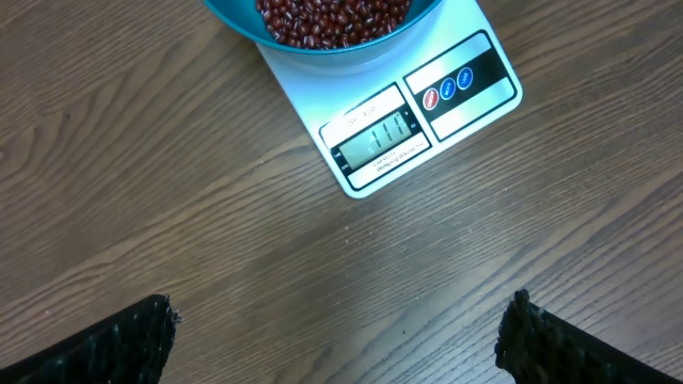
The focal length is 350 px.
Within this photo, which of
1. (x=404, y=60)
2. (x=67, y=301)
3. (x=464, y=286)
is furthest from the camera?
(x=67, y=301)

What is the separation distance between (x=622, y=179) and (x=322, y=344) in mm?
270

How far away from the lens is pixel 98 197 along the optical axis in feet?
0.962

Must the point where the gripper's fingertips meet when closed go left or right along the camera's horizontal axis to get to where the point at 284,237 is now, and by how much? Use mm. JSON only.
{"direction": "left", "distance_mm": 47}

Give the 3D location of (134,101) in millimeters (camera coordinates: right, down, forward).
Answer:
(-175, -77, 289)

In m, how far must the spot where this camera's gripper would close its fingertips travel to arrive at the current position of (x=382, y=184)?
0.175

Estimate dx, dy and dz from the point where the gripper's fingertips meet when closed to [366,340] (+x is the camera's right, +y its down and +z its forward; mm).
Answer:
(20, 87, 188)

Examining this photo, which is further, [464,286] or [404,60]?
[464,286]

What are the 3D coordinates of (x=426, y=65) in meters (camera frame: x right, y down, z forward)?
(0.060, -0.093, 0.251)

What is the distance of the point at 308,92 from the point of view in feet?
0.842

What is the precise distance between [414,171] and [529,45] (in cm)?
13.2

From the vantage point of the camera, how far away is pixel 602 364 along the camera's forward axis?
61 mm

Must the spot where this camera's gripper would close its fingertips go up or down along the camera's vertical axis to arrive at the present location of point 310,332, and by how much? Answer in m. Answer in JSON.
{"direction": "down", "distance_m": 0.081}

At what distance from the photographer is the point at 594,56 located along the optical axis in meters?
0.264

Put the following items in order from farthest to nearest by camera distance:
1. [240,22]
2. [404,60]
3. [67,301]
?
[67,301], [404,60], [240,22]

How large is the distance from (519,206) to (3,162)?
435 millimetres

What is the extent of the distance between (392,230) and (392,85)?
0.112 m

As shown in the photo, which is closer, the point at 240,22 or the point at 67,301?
the point at 240,22

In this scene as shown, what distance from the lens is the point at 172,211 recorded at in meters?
0.290

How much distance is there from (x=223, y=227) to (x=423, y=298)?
17.3 centimetres

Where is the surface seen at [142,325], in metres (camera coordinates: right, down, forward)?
(-0.047, 0.031, 0.081)

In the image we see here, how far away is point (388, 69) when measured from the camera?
25.2 centimetres

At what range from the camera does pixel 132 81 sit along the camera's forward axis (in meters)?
0.288

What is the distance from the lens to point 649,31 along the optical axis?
26.1 centimetres

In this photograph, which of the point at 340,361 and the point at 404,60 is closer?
the point at 404,60

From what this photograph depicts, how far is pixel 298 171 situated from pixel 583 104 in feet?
0.750

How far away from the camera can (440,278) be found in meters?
0.277
